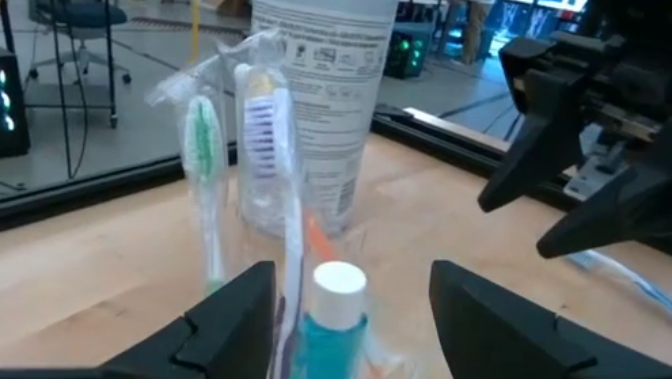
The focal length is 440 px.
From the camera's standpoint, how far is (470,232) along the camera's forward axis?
0.44 m

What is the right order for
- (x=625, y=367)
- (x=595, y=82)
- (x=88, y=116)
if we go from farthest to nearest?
(x=88, y=116)
(x=595, y=82)
(x=625, y=367)

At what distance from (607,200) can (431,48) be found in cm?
544.8

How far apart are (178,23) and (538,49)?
216.91 inches

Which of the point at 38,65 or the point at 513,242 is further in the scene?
the point at 38,65

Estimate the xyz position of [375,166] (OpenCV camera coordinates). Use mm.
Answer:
(47, -28, 543)

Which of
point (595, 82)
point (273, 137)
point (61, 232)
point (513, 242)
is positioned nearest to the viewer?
point (273, 137)

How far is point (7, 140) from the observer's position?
2037mm

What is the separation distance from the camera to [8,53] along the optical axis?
6.409 ft

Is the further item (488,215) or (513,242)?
(488,215)

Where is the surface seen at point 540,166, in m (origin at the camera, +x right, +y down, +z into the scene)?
(0.113, -0.013, 0.249)

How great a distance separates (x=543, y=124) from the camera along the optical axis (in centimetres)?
24.0

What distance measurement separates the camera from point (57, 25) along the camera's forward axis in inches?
114.24

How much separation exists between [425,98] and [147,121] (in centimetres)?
251.9

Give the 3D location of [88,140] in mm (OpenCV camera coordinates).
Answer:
(-1365, -270, 2345)

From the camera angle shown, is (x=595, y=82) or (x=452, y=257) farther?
(x=452, y=257)

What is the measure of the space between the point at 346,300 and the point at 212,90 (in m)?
0.09

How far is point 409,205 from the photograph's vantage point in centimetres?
46.4

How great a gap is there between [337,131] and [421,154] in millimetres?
301

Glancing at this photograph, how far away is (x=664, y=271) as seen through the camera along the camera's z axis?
437mm

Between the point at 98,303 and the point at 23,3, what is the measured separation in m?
3.76

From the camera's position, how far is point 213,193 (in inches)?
5.57

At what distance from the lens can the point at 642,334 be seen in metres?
0.34
